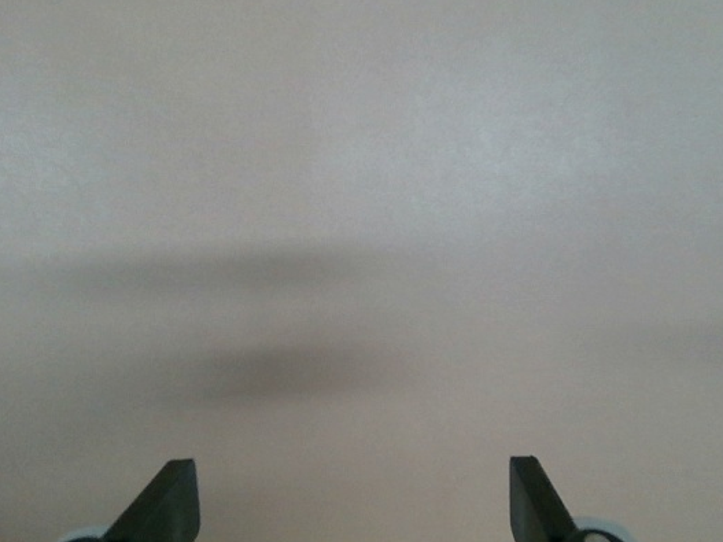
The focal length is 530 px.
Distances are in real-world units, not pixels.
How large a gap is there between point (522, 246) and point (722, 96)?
0.616 feet

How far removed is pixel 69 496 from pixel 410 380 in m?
0.302

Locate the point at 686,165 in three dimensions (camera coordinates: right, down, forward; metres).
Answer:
(0.251, -0.082, 0.394)

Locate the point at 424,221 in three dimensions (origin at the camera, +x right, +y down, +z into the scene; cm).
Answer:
(4.9, -3.8, 41.0)

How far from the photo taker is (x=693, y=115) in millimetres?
388

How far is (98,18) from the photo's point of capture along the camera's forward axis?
0.400 m

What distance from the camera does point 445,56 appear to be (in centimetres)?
39.2

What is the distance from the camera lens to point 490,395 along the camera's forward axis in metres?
0.428

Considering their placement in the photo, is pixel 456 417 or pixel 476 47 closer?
pixel 476 47

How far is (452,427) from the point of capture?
43.3 cm

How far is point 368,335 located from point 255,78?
0.214m

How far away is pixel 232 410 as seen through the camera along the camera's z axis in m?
0.438

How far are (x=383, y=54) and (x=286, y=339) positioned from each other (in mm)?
232

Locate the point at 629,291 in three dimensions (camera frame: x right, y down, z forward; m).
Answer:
(0.214, 0.016, 0.411)

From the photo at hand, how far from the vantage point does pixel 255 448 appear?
0.441 metres

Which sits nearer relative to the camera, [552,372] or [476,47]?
[476,47]

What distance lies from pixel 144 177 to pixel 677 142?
0.409 metres

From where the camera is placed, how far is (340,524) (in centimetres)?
44.8

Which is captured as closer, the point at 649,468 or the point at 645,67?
the point at 645,67

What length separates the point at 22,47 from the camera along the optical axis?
0.406 m

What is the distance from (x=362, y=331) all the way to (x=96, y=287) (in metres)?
0.213
